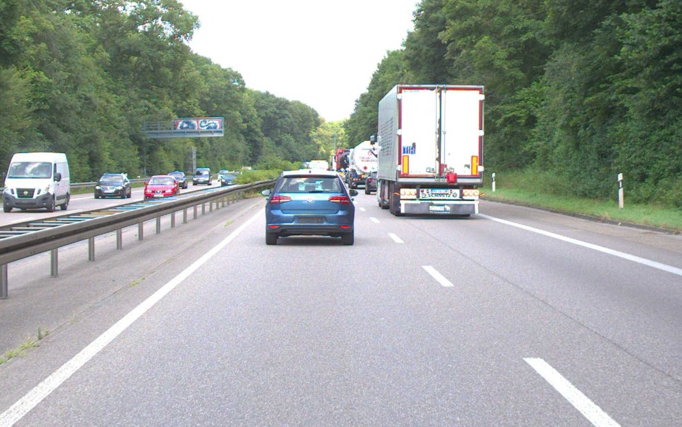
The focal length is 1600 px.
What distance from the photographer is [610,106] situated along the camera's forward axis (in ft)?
192

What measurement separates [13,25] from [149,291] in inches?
2258

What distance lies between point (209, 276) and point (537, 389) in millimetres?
10980

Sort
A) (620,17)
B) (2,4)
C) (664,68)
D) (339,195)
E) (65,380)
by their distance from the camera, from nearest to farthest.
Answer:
(65,380) → (339,195) → (664,68) → (620,17) → (2,4)

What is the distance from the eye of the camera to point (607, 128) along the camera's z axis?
219 ft

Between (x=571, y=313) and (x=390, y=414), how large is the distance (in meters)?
7.16

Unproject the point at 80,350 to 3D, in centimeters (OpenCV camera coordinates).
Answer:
(-211, 110, 1299)

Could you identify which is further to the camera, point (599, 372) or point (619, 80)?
point (619, 80)

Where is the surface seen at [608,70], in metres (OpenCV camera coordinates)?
(10.06, -5.32, 60.01)

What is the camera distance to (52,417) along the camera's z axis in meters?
9.61

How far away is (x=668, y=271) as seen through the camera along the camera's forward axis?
2334 cm

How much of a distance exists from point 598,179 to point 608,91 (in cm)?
451

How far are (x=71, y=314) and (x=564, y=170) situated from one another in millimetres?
61047

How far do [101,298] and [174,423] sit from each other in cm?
921

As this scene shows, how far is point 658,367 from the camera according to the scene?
479 inches

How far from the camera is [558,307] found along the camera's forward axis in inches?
680

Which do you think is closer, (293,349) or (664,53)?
(293,349)

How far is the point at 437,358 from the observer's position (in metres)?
12.7

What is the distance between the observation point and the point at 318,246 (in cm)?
2962

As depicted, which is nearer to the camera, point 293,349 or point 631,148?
point 293,349

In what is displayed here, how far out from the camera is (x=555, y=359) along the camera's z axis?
495 inches

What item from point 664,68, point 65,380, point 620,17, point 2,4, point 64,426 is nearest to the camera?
point 64,426

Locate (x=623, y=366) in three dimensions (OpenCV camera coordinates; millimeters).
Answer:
(2180, 1170, 12373)
